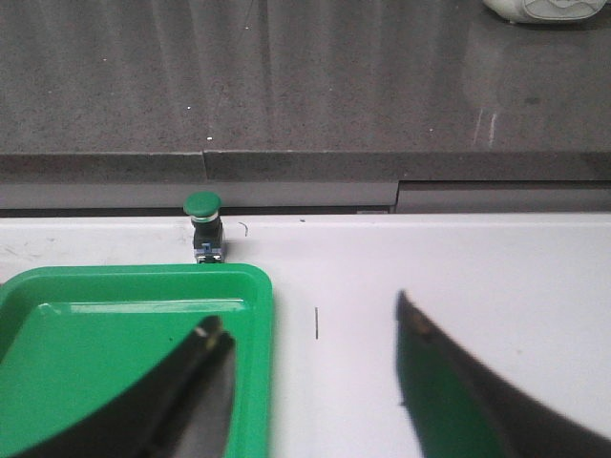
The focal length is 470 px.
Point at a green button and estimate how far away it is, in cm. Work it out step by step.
Location: (200, 204)
Opposite edges: (184, 204), (221, 204)
Apparent span = 221 - 184 = 37 px
Actual span ≈ 3.6 cm
Distance = focal length · actual span / apparent span = 470 · 3.6 / 37 = 45.7 cm
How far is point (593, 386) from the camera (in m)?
0.400
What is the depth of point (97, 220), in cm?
57.7
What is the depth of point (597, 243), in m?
0.537
